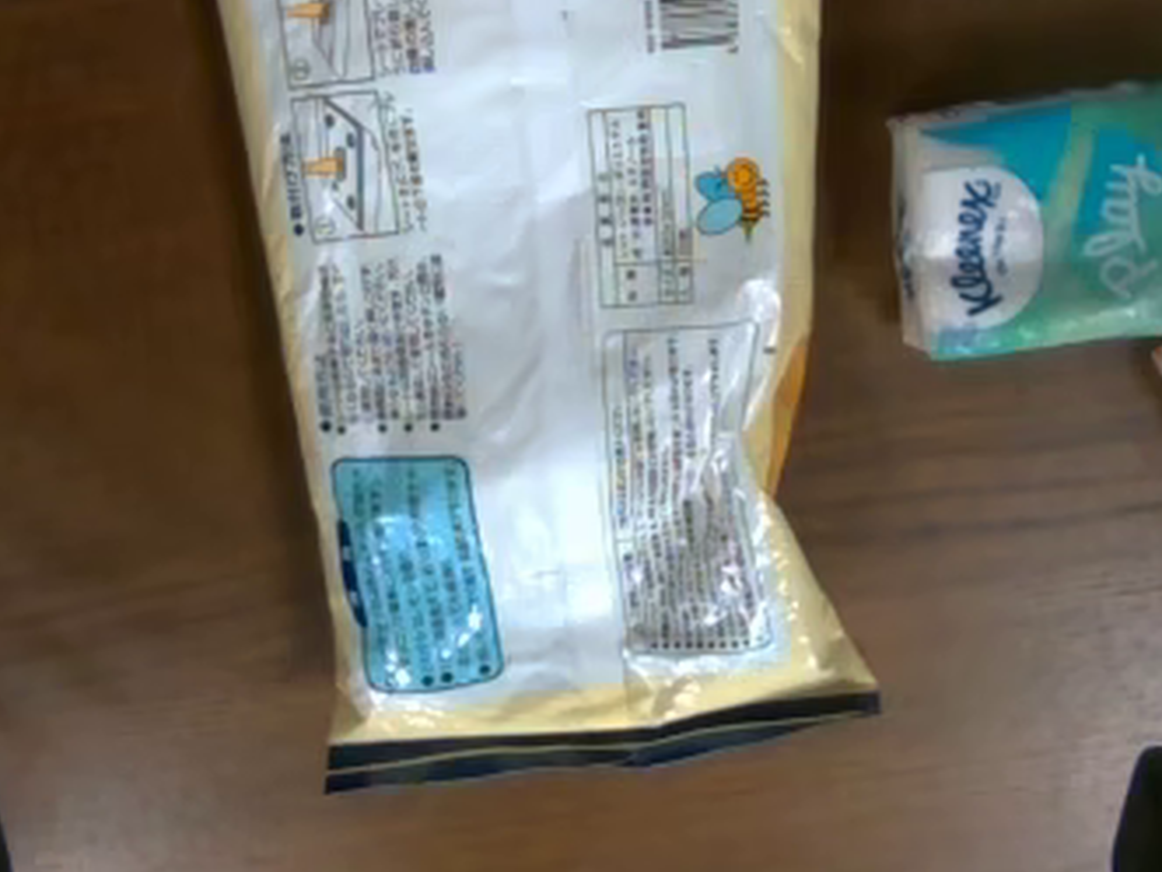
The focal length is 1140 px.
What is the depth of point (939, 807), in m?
0.315
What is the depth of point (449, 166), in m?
0.237
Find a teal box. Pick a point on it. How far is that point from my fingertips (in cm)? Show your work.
Where the fingertips would meet: at (557, 821), depth ~ 9.5 cm
Teal box: at (1083, 194), depth ~ 23.7 cm
Forward = object depth - fingertip depth = 23.7 - 9.5 = 14.2 cm
Right of the fingertips ~ 10.9 cm
Down from the fingertips ~ -8.1 cm
Total distance = sqrt(forward**2 + right**2 + down**2) = sqrt(14.2**2 + 10.9**2 + (-8.1)**2) = 19.6 cm
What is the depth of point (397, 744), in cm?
27.8
